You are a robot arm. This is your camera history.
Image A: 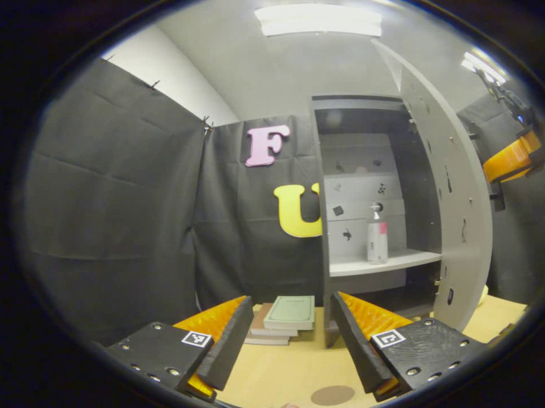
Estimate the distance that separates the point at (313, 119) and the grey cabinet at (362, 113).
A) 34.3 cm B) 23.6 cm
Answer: B
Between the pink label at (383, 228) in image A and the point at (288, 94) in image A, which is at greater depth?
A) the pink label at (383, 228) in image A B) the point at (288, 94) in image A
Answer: B
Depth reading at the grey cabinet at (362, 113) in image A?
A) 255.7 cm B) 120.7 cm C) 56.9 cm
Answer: C
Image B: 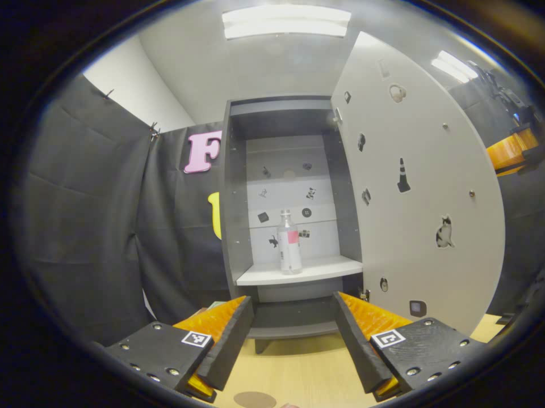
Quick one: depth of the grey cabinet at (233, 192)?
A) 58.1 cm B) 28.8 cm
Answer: A
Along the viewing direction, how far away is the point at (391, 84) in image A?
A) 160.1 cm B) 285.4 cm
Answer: A
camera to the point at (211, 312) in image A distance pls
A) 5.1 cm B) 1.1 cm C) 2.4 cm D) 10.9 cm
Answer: D
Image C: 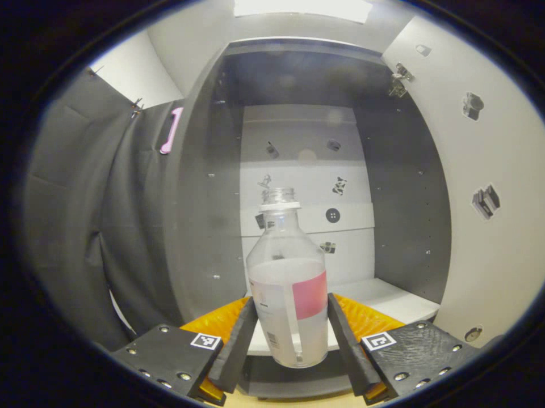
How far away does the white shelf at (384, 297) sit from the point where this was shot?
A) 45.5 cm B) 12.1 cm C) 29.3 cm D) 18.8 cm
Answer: C
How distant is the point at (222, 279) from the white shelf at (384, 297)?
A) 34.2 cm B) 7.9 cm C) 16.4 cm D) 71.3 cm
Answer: A
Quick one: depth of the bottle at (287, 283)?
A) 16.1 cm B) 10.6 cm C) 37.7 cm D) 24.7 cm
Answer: B
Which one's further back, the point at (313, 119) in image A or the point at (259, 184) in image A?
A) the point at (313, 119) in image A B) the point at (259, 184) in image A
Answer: B
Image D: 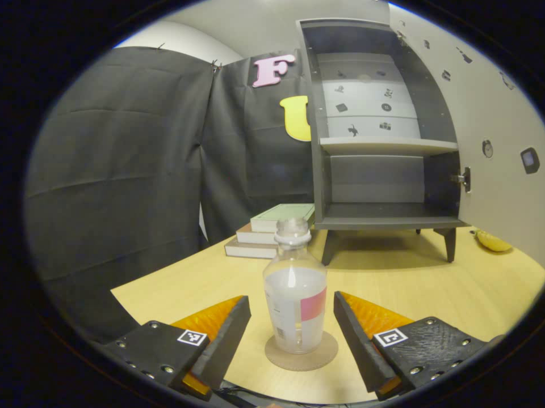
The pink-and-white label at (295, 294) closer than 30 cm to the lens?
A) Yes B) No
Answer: A
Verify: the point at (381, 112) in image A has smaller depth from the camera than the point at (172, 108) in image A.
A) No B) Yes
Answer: B
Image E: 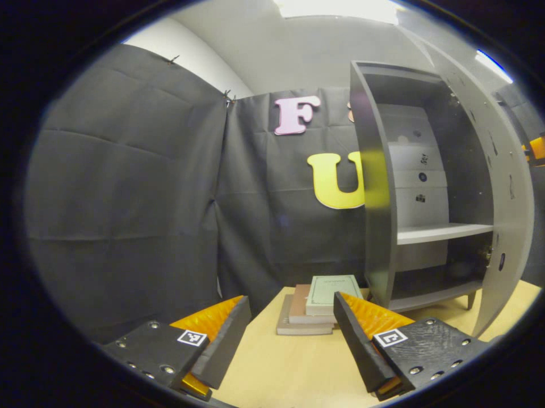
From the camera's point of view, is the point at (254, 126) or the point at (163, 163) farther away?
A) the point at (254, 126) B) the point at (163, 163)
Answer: A
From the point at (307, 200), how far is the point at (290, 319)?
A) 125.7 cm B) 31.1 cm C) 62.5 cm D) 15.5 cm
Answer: C
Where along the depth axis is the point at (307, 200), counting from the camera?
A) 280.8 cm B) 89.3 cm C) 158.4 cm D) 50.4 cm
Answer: B
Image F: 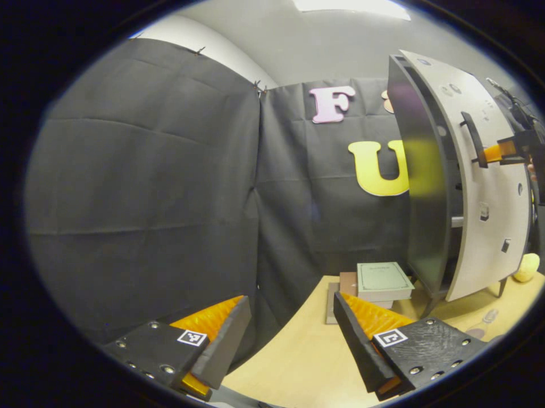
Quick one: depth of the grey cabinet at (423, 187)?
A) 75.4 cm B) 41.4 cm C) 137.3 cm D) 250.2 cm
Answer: B
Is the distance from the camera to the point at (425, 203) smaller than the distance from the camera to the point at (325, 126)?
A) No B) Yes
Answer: B
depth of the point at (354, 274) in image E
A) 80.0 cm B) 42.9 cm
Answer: A
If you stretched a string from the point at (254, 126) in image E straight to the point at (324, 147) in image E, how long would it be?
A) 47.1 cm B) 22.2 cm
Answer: A
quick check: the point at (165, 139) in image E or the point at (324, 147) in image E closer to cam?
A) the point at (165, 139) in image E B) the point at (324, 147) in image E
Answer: A
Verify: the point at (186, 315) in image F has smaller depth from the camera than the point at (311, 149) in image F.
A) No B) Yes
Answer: B
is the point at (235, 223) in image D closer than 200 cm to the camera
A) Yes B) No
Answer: A
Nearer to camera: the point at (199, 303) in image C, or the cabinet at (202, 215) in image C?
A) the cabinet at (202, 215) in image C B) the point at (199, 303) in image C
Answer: B
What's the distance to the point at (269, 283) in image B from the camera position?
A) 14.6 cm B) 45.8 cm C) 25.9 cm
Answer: B
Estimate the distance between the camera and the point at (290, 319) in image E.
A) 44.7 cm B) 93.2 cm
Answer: A
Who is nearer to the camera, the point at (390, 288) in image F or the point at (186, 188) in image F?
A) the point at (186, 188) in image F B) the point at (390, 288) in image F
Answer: B
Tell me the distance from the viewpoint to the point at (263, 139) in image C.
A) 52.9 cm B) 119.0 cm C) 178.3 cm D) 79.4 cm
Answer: A
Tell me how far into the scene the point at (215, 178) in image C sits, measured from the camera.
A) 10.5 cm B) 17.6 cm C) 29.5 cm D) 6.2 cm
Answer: C
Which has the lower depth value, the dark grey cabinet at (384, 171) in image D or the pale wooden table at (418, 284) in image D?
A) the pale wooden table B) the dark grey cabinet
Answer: A
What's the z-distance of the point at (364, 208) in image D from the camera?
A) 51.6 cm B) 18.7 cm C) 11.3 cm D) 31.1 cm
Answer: A
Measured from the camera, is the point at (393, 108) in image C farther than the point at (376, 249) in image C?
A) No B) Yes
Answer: A
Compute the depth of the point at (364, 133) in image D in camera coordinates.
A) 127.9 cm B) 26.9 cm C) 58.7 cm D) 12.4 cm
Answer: C
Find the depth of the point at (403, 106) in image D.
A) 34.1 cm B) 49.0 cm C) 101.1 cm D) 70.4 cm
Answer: B
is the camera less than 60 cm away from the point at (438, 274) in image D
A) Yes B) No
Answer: A
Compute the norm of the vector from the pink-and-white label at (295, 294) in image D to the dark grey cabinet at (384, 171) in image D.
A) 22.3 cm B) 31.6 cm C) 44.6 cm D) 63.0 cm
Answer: D
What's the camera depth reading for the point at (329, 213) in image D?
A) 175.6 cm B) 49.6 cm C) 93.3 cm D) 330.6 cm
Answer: B
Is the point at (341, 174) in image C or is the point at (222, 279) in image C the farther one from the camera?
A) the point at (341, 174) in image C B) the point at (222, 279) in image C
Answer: A
